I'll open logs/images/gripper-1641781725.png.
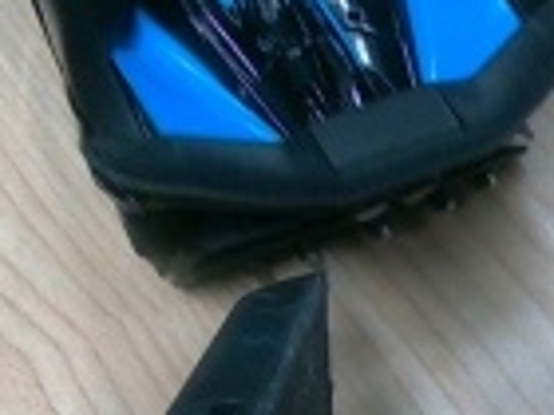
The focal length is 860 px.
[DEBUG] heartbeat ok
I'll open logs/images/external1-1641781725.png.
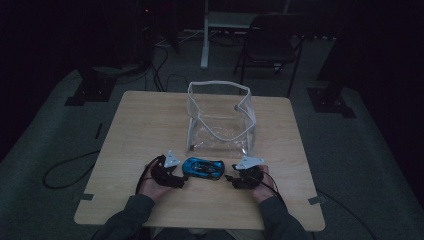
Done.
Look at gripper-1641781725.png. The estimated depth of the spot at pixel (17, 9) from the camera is 17 centimetres.
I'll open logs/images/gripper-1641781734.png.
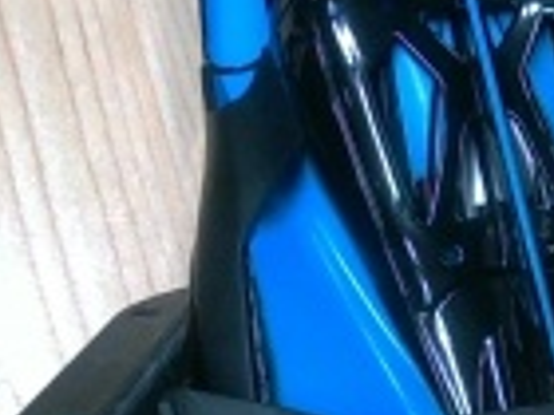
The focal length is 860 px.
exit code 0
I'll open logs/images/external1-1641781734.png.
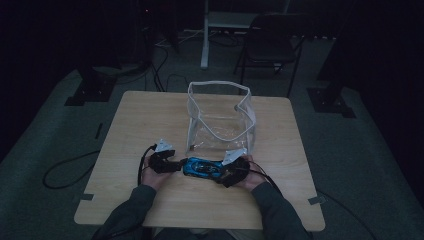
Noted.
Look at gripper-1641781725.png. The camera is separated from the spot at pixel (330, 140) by 10 centimetres.
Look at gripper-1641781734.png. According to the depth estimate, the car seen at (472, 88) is 8 centimetres from the camera.
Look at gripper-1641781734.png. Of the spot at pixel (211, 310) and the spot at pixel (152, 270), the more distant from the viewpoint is the spot at pixel (152, 270).
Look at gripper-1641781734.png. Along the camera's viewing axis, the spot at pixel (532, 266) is 7 centimetres out.
